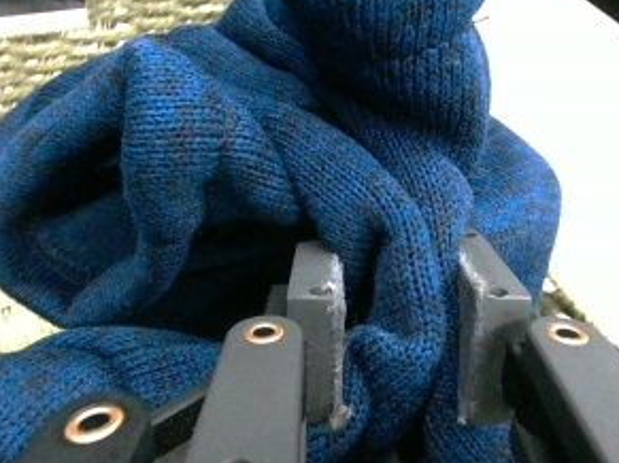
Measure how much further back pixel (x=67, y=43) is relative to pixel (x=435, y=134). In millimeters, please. Approximately 183 mm.
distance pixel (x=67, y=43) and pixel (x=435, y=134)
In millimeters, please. Best guess: 261 mm.
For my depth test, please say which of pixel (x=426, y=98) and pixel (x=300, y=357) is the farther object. Looks like pixel (x=426, y=98).
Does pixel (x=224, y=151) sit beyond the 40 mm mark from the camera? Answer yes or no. Yes
